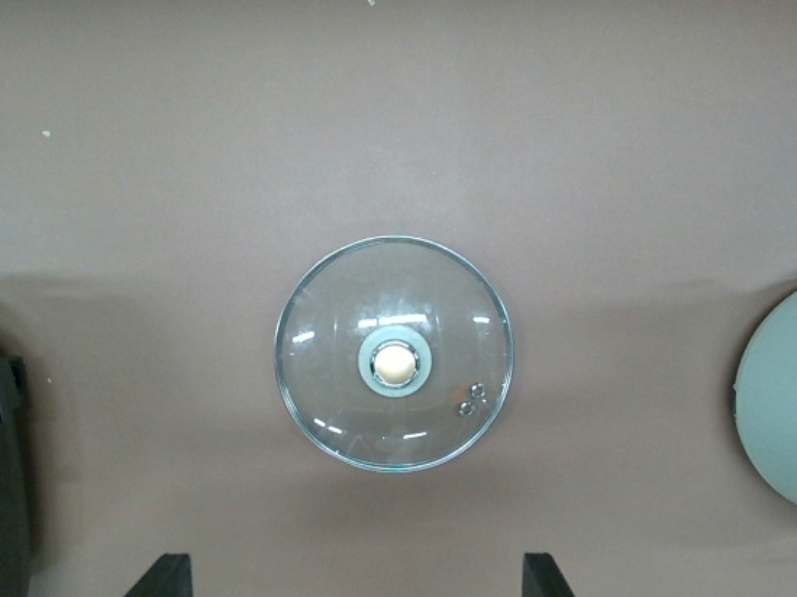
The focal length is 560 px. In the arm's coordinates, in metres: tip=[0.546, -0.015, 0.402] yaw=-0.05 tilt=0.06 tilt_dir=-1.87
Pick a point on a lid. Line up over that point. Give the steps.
Lid: at (394, 348)
Where the gripper would land: (388, 368)
Gap right in the picture ≈ 0.006 m
Gap up in the picture ≈ 0.017 m
Picture right, in the arm's axes = (cos(yaw), sin(yaw)) = (cos(-0.05), sin(-0.05)) = (0.999, -0.050)
Picture up, in the arm's axes = (-sin(yaw), cos(yaw)) = (0.050, 0.999)
Move = gap right * picture right + gap up * picture up = 0.006 * (0.999, -0.050) + 0.017 * (0.050, 0.999) = (0.007, 0.017) m
Target = tip + move = (0.546, -0.015) + (0.007, 0.017) = (0.553, 0.002) m
Distance to move = sqrt(0.007^2 + 0.017^2) = 0.018 m
Already lined up (within 0.02 m)? 0.018 < 0.02, so yes
